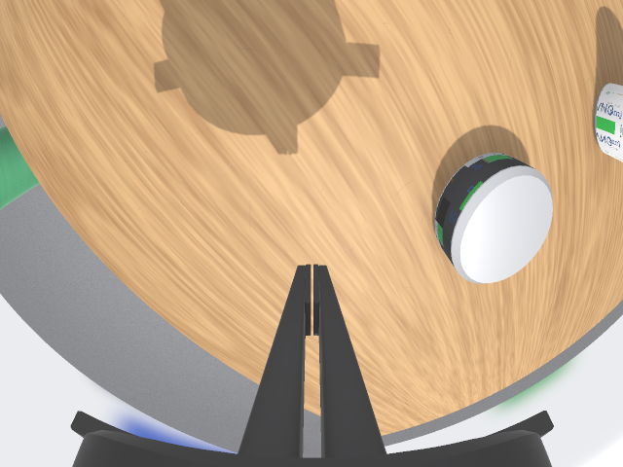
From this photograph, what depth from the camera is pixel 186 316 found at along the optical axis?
215 millimetres

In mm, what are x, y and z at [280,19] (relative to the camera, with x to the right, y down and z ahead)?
(-16, -109, 102)

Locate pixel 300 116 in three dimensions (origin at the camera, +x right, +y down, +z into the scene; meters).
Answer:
(-0.006, -0.063, 0.130)

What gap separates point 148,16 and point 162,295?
0.702 feet

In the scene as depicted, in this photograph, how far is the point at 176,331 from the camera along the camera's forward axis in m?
1.49

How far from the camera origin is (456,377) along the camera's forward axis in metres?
0.29

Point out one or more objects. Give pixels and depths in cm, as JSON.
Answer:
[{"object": "can", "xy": [493, 217], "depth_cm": 12.1}]

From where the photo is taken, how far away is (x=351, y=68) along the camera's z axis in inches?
4.58

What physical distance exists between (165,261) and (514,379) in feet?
1.90

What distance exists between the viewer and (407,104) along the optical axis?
0.411 ft

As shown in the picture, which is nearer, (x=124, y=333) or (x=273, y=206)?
(x=273, y=206)

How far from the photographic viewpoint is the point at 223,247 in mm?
174

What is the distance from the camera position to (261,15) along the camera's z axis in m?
0.10

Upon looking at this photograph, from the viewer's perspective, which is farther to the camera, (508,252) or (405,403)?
(405,403)

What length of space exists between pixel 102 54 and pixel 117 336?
7.501 feet

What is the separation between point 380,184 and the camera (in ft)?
0.49

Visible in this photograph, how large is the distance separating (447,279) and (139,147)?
0.24m

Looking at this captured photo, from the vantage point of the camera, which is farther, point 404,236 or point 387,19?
point 404,236
